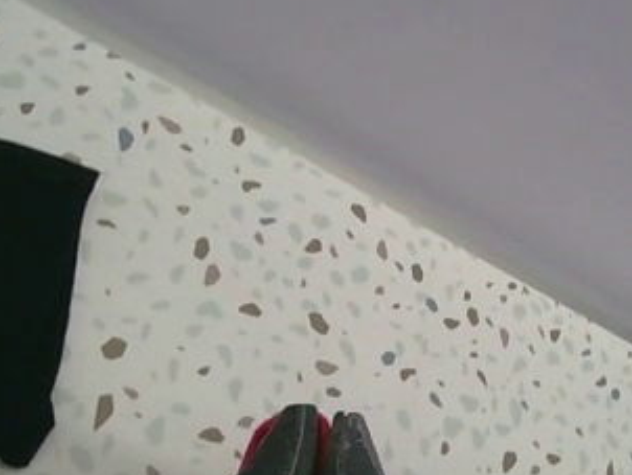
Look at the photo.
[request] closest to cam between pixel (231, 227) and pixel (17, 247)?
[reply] The nearer one is pixel (17, 247).
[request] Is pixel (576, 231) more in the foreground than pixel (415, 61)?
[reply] no
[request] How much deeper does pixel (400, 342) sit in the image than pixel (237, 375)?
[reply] Looks like 0.099 meters.
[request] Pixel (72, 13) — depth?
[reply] About 0.675 meters from the camera.
